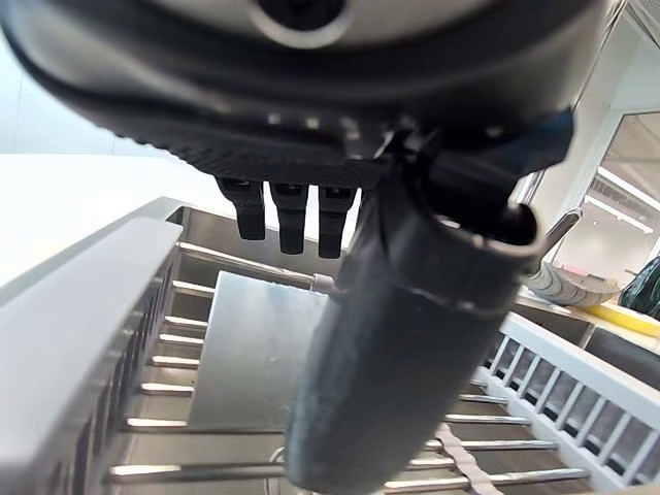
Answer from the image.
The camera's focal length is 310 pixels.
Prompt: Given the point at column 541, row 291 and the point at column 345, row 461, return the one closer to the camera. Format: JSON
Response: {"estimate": "point at column 345, row 461"}

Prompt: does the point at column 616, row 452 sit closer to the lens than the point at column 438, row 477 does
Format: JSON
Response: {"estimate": false}

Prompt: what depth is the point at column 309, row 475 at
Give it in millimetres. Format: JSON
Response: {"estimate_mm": 80}

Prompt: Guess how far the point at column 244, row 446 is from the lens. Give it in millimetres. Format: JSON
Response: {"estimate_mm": 156}

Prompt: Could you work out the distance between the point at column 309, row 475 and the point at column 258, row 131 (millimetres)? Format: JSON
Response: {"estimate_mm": 81}

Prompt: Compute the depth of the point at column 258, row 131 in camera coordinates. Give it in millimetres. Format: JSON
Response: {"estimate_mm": 52}

